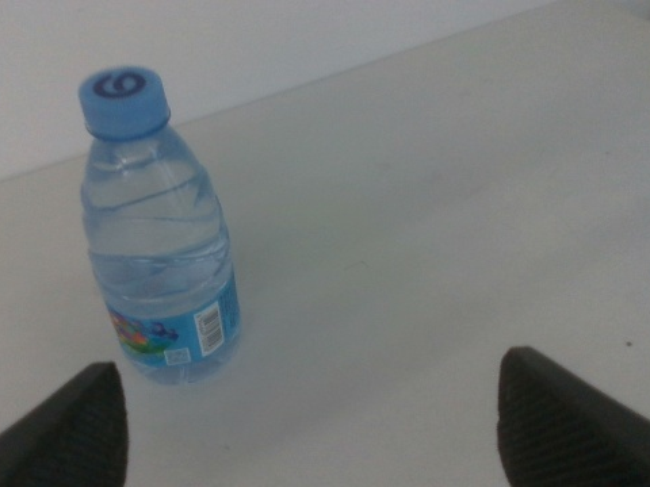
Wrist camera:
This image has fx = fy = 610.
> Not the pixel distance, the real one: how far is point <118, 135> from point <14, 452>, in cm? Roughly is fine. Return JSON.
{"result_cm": 16}
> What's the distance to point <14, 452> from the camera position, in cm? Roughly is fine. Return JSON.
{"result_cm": 8}
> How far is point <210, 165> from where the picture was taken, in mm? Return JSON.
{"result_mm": 504}
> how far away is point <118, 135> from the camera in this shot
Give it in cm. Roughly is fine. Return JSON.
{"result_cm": 23}
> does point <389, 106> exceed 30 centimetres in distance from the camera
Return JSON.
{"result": true}
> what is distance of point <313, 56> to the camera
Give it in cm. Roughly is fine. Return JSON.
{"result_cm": 56}
